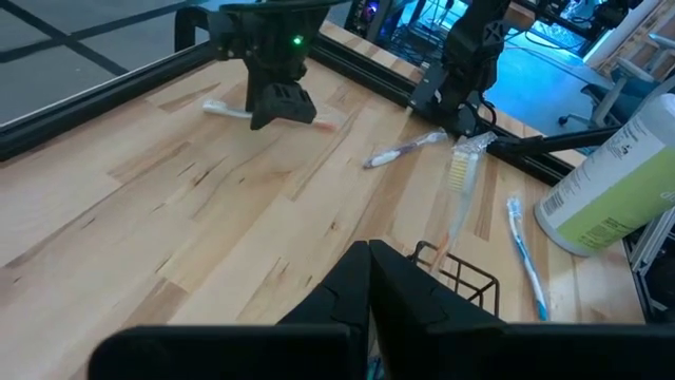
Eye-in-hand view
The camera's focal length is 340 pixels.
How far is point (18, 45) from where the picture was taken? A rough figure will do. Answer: 163 cm.
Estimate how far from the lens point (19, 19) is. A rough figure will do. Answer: 175 cm.
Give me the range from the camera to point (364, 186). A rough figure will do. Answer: 45 cm.
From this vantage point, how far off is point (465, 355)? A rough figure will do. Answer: 4 cm.
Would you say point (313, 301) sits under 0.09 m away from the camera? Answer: Yes.
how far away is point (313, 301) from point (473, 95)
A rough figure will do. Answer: 62 cm.
